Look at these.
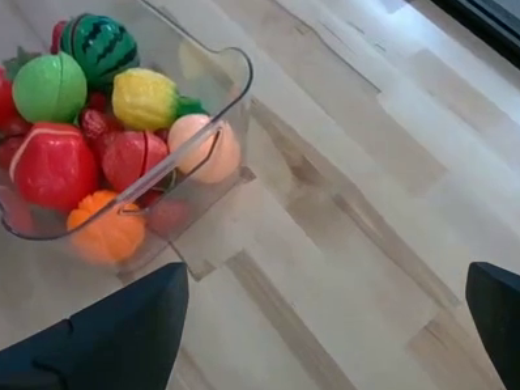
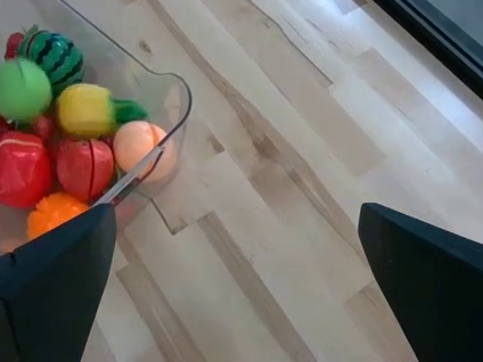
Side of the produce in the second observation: left.
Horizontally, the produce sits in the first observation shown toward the left.
